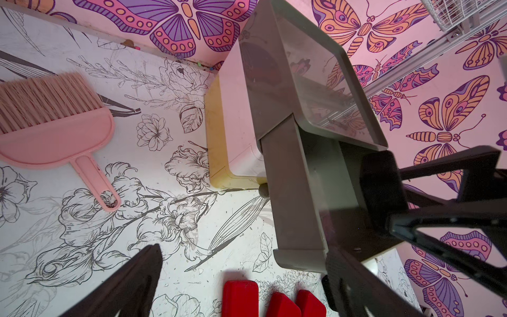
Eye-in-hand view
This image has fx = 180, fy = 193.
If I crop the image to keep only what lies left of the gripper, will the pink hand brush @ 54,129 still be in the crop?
yes

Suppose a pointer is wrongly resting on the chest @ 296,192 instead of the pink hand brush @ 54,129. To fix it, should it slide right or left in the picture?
left

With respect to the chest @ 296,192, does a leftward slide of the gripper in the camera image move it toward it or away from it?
away from it

